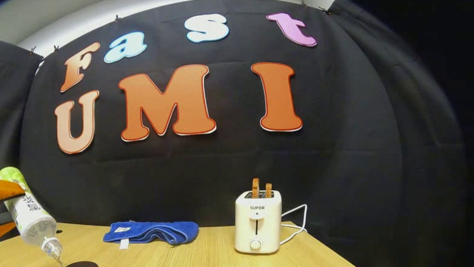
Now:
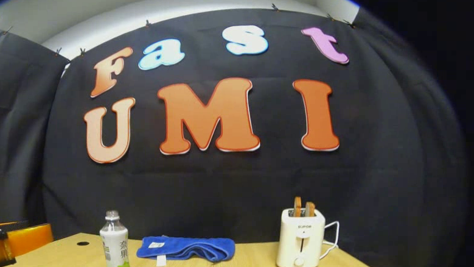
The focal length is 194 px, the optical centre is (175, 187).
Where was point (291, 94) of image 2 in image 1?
[250, 77]
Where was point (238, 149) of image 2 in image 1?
[195, 133]
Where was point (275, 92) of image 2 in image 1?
[234, 76]
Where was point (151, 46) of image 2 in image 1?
[117, 39]
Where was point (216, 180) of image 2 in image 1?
[175, 164]
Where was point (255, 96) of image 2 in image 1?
[212, 81]
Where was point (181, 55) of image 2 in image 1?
[143, 47]
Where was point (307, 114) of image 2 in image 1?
[266, 96]
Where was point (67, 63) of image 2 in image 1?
[41, 60]
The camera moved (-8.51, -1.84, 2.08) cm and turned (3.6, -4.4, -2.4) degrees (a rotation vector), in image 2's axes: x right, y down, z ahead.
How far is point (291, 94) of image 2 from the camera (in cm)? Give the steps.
Match in image 1: (250, 77)
Lens distortion: too large to triangulate
Depth ≈ 50.4 cm
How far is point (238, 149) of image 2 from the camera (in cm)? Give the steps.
Match in image 1: (195, 133)
Lens distortion: too large to triangulate
Depth ≈ 60.3 cm
